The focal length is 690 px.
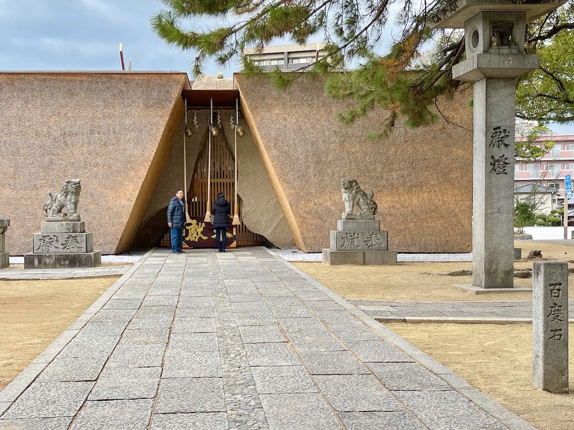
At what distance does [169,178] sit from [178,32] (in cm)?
1071

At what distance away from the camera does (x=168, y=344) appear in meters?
4.91

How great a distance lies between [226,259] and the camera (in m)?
12.8

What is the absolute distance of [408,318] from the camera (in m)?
6.19

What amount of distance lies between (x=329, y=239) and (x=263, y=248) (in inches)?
110

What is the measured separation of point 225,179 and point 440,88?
27.0 feet

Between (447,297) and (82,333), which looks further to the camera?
(447,297)

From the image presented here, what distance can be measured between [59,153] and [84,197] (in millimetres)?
1043

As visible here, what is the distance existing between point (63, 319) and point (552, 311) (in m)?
4.34

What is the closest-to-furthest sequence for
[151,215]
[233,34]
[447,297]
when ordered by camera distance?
[233,34] → [447,297] → [151,215]

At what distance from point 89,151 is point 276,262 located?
4.67 meters

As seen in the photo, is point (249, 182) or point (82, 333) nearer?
point (82, 333)

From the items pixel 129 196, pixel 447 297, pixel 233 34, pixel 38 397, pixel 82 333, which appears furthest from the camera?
pixel 129 196

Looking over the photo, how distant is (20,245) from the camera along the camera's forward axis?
45.7ft

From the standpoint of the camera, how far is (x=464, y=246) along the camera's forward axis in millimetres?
14795

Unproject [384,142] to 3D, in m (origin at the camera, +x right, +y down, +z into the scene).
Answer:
(2.01, -1.49, 14.44)

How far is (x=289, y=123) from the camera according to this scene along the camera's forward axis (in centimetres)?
1421

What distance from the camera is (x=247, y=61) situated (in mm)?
7200

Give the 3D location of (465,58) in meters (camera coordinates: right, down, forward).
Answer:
(2.05, -1.80, 8.15)

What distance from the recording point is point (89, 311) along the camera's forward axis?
6.48 metres

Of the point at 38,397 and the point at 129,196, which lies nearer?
the point at 38,397

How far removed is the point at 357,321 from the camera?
596 cm

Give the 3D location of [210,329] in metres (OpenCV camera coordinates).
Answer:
(-0.62, 0.93, 5.52)
